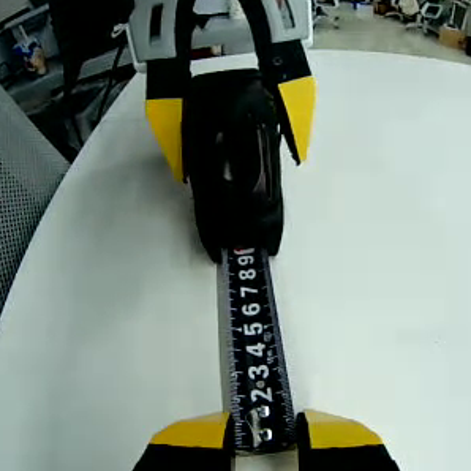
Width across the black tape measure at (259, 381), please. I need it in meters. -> 0.022m
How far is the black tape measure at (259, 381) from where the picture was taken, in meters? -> 0.128m
